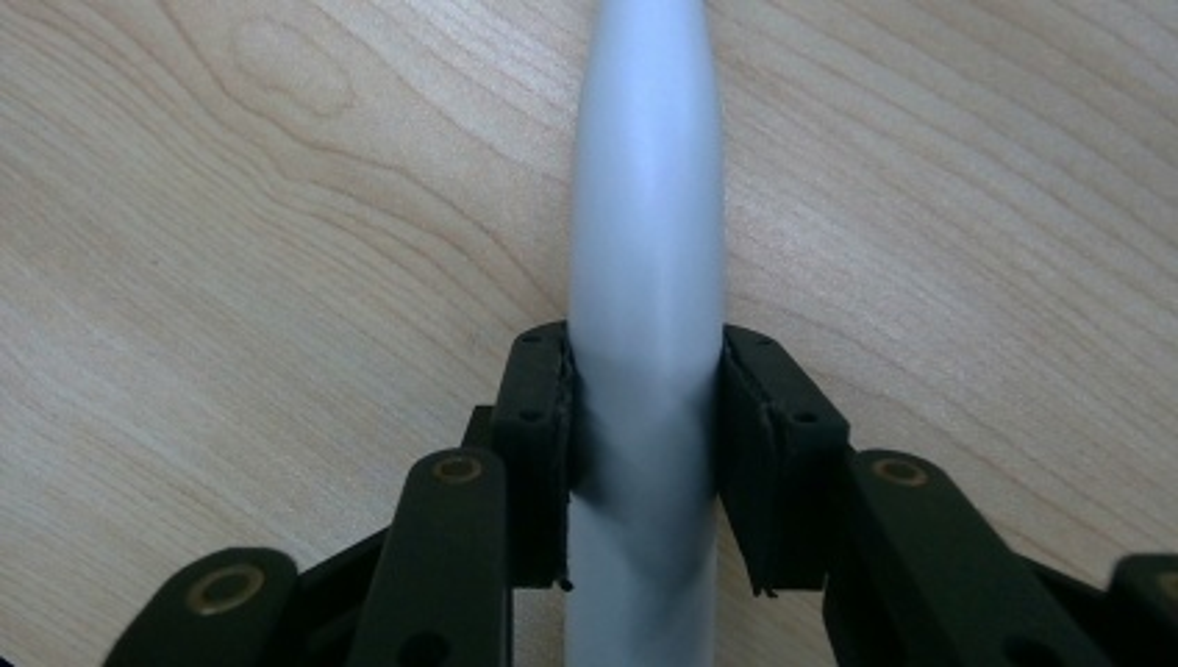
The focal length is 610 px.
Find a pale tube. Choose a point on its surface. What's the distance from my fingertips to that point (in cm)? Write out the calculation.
Where the fingertips would meet: pixel (635, 379), depth ≈ 11.2 cm
Pale tube: pixel (648, 184), depth ≈ 8.0 cm
Forward = object depth - fingertip depth = 8.0 - 11.2 = -3.2 cm
Right of the fingertips ≈ -0.1 cm
Down from the fingertips ≈ -2.8 cm
Straight-line distance = √(forward² + right² + down²) = √((-3.2)² + (-0.1)² + (-2.8)²) = 4.3 cm
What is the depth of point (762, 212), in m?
0.107
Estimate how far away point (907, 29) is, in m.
0.103
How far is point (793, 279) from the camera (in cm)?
10.8
